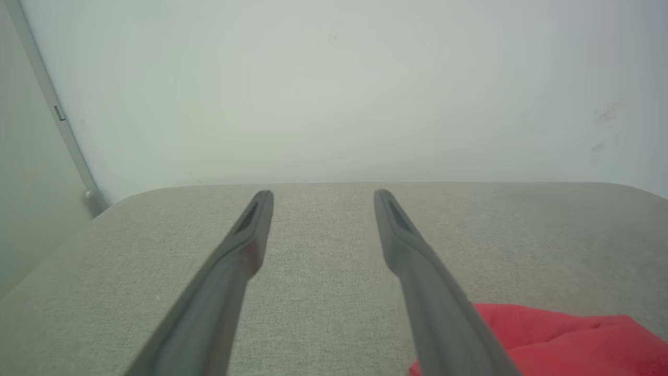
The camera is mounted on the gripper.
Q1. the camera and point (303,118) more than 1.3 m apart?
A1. no

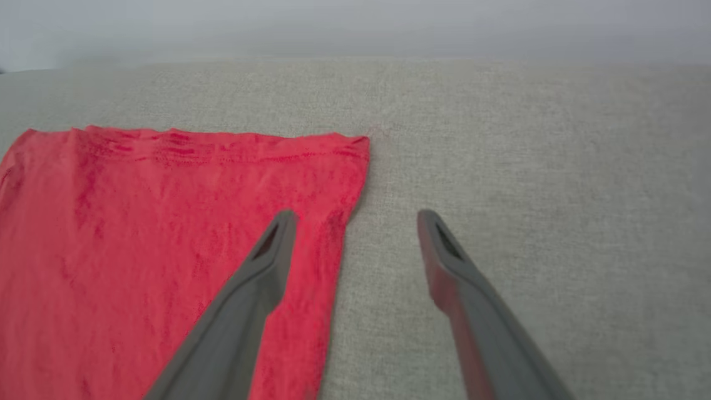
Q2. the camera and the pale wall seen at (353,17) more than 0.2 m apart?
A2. yes

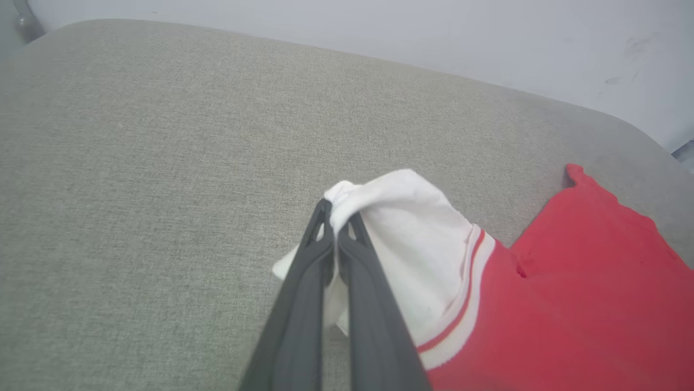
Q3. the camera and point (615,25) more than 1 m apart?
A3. no

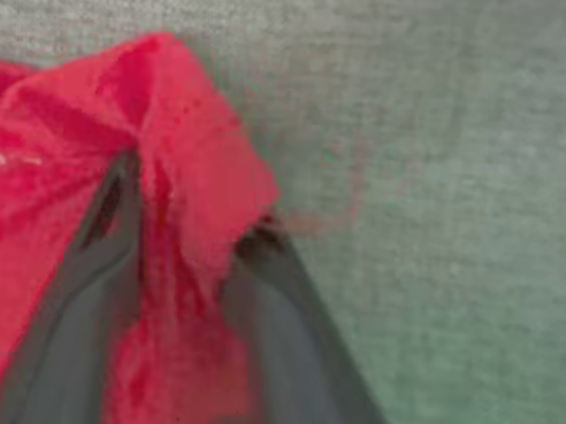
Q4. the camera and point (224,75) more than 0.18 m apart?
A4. no

